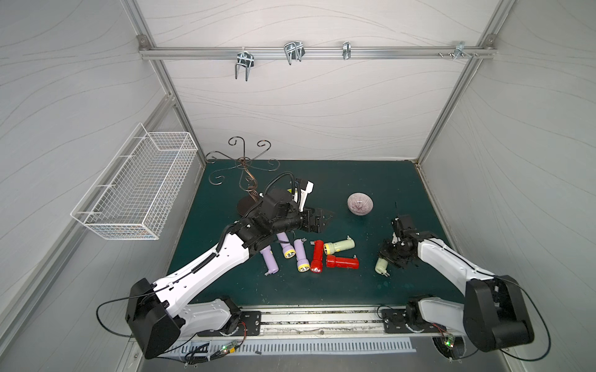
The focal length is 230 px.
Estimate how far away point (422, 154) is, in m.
1.220
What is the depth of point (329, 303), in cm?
79.4
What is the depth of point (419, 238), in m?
0.632
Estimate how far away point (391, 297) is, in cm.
81.2
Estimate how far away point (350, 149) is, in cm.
122.4
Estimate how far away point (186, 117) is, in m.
1.032
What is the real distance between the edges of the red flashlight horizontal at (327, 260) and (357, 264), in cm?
12.3
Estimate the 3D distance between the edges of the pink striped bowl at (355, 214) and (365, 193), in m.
0.106
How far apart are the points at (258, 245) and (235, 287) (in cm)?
41.0
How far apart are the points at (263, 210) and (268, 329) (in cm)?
45.5
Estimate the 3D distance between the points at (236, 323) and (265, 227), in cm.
33.9
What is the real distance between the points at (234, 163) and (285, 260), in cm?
41.8
